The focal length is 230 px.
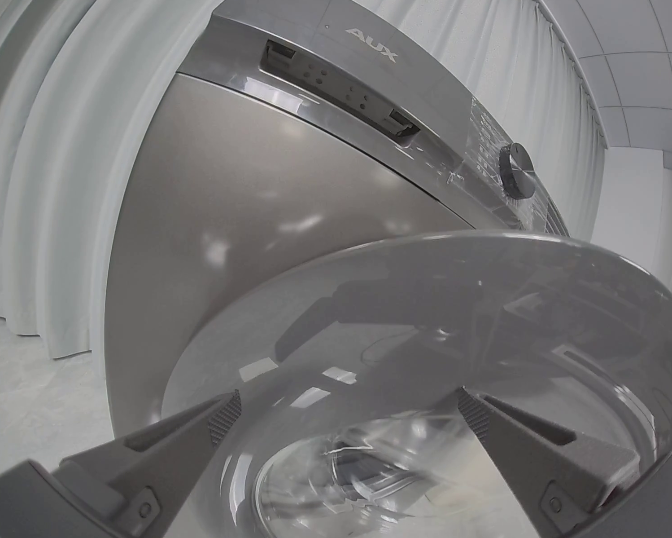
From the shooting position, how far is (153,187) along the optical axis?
0.397 ft

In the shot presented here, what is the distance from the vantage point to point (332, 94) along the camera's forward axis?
0.450 feet

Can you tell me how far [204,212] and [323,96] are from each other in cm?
10.9

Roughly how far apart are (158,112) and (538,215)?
0.387 m

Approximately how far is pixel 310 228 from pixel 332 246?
2.1cm

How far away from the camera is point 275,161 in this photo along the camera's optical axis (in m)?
0.140

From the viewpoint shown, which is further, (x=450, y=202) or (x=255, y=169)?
(x=450, y=202)

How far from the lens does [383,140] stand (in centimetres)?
15.4

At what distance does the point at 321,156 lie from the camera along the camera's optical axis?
0.481 ft

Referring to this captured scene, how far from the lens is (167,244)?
0.133 m

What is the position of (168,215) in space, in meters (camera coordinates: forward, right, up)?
(0.129, -0.107, 0.035)

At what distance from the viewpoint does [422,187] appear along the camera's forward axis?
0.565 ft

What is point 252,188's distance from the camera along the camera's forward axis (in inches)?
5.53

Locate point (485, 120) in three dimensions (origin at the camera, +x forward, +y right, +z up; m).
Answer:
(0.180, 0.145, 0.148)

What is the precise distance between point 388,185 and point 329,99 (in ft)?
0.242

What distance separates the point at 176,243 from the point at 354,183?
0.126 metres

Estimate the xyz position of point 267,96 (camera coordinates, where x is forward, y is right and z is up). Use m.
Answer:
(0.126, -0.045, 0.110)

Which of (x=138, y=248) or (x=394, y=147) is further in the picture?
(x=394, y=147)

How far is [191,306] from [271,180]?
0.335 feet

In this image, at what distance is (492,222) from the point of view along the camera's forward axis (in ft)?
0.670

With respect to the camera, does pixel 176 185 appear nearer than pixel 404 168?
Yes
